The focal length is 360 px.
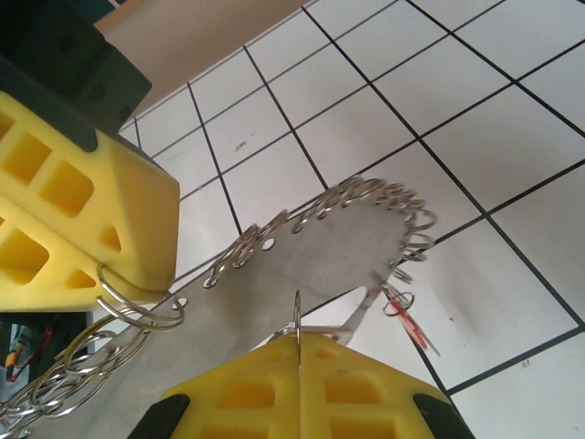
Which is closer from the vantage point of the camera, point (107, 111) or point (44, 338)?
point (107, 111)

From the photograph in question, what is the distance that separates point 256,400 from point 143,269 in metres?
0.040

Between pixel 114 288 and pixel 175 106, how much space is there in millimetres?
501

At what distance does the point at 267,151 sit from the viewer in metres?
0.415

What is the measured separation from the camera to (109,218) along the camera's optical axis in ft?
0.274

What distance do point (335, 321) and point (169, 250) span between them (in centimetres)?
22.4

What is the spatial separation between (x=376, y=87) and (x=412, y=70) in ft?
0.135

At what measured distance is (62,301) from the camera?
83 millimetres

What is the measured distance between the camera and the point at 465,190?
0.305 m

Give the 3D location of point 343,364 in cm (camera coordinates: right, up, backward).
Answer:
(1.0, -2.9, -7.4)

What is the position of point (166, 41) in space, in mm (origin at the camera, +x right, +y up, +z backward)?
(-185, 268, -529)

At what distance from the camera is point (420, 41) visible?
0.400 meters

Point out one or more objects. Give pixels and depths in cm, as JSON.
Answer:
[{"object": "small red tag", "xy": [409, 322], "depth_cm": 27.0}]

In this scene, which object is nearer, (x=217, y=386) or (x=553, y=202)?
(x=217, y=386)

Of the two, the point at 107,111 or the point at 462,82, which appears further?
the point at 462,82

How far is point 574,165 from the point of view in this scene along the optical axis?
280 millimetres

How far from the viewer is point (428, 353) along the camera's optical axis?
0.860 feet

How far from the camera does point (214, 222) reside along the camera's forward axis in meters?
0.397
